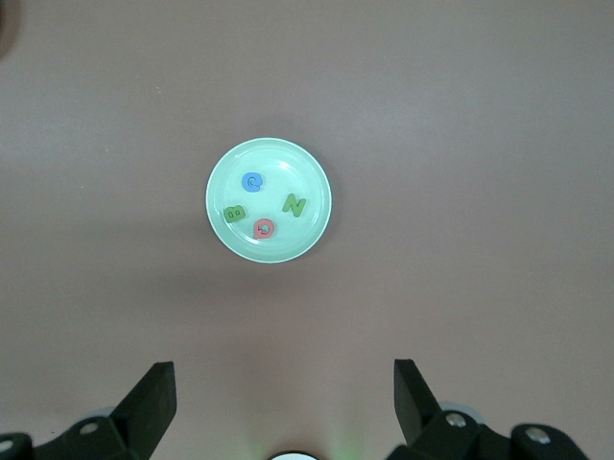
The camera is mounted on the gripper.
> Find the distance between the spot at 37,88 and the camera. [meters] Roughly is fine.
That's 0.59 meters.
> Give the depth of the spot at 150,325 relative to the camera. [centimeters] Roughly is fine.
Approximately 66 centimeters.
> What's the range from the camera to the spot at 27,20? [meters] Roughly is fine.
Estimated at 0.57 meters.
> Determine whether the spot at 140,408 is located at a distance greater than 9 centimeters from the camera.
yes
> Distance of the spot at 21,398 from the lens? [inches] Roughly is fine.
27 inches.
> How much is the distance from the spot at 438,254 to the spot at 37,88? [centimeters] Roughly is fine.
About 70 centimeters.
